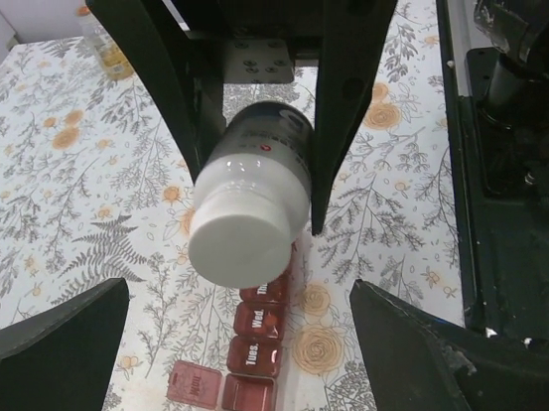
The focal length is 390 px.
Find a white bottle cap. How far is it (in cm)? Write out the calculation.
Location: (238, 248)
Edge pixels: (190, 233), (290, 245)
Size in the image = √((290 - 190)² + (245 - 233)²) = 101 px
Real size ≈ 3.7 cm
Depth = focal length · real size / size in the image = 390 · 3.7 / 101 = 14.3 cm
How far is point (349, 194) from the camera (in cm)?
37.3
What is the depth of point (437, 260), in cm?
31.9
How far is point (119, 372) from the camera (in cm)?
33.4
